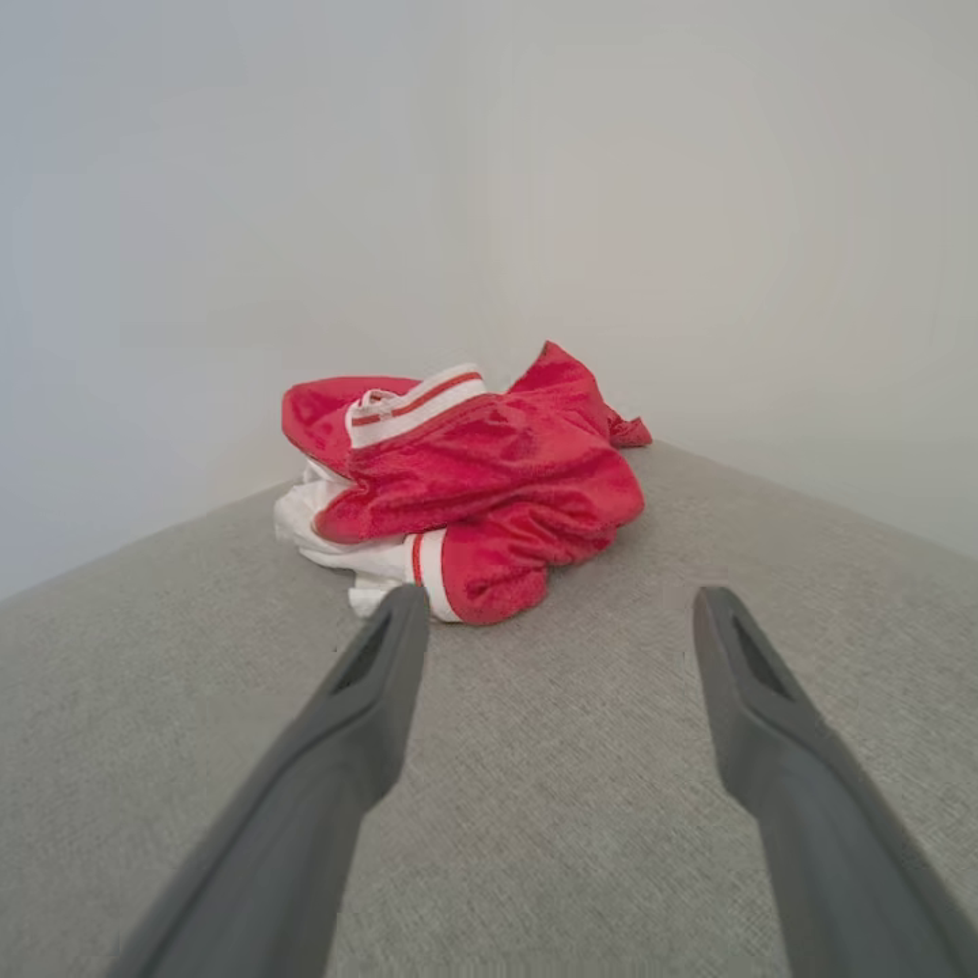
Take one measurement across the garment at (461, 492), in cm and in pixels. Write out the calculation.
Real size ≈ 18.2 cm
Endpoints: (276, 522), (626, 466)
Size in the image = √((626 − 276)² + (522 − 466)²) = 354 px
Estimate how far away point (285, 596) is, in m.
0.33
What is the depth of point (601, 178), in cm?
63.5
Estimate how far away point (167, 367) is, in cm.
80.6
